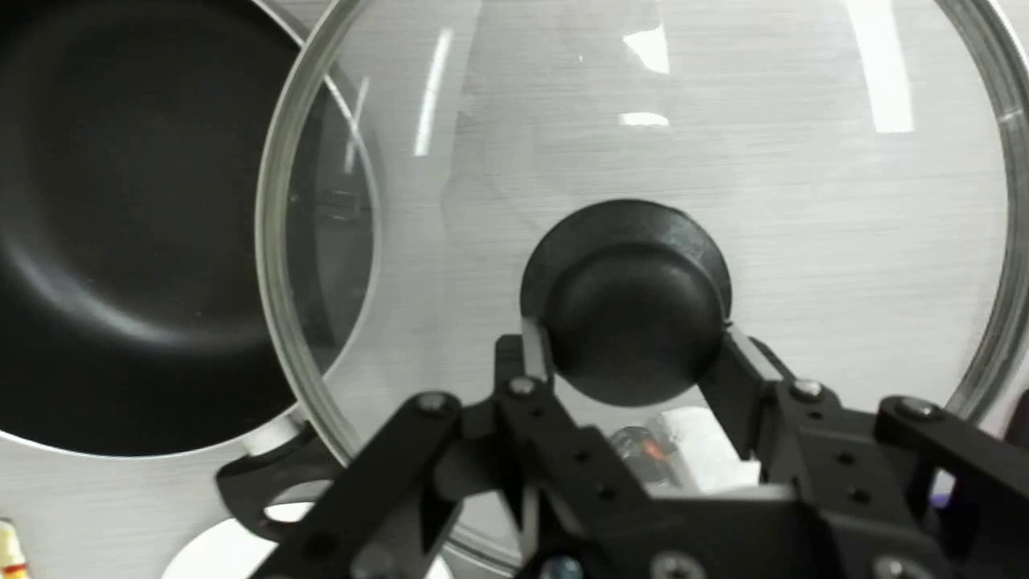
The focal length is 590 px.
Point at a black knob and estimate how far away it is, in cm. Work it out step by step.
Position in the image: (627, 290)
Edge pixels: (576, 212), (687, 388)
Size in pixels = √((687 - 576)² + (388 - 212)²) = 208 px
Physical size ≈ 5.6 cm
Depth = focal length × physical size / size in pixels = 590 × 5.6 / 208 = 15.9 cm
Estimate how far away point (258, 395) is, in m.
0.324
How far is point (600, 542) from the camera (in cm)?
7.8
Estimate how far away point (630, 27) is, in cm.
36.0
